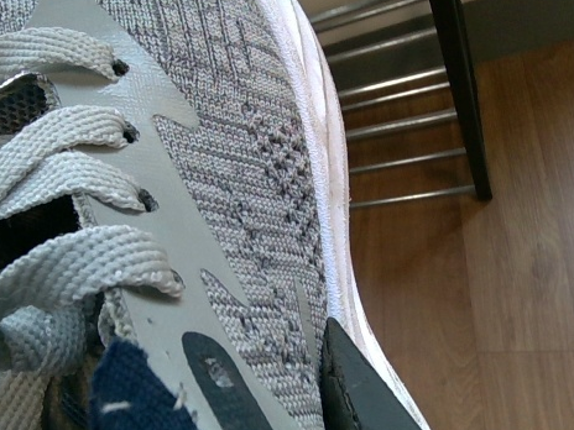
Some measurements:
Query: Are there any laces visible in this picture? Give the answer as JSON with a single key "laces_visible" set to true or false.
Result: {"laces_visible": true}
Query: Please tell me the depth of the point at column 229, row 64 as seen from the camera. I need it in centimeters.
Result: approximately 9.9 cm
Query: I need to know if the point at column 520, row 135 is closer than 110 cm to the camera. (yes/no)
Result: yes
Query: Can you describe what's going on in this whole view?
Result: A grey knit sneaker with pale laces and a white sole edge fills the left side of the view, very close to the camera. Dark gripper parts, one of them with a dark blue piece, reach in from the bottom edge. Behind the shoe, a rack with metal bars and a black leg stands on a brown wood-look floor.
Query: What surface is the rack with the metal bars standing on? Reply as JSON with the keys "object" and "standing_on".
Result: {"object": "rack with metal bars", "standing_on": "brown wood-look floor"}
